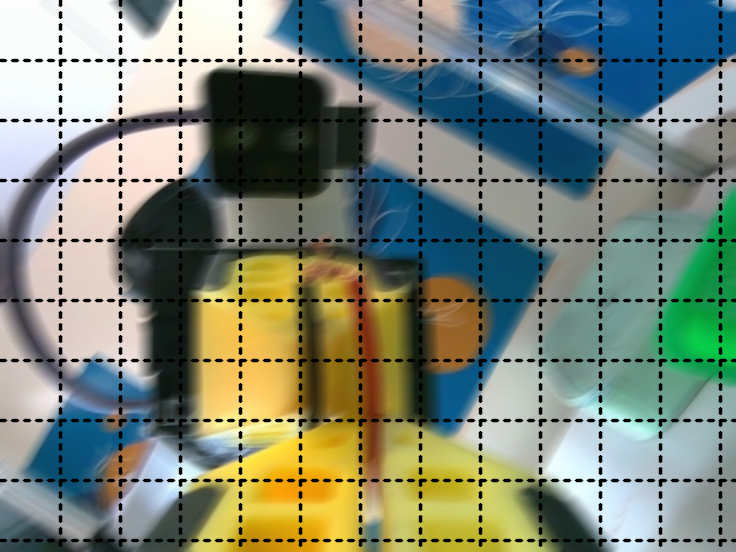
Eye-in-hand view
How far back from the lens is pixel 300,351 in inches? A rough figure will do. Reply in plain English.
About 3 in from the camera.

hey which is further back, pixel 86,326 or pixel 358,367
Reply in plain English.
Pixel 86,326 is more distant.

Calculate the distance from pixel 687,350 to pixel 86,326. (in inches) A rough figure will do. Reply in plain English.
approx 34 in

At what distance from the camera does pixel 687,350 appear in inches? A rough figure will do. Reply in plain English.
16 in from the camera.

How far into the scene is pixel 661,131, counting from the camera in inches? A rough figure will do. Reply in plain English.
Somewhere near 28 in.

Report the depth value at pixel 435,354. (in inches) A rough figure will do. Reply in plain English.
About 30 in from the camera.

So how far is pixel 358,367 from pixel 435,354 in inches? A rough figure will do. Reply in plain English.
It comes to 27 in.

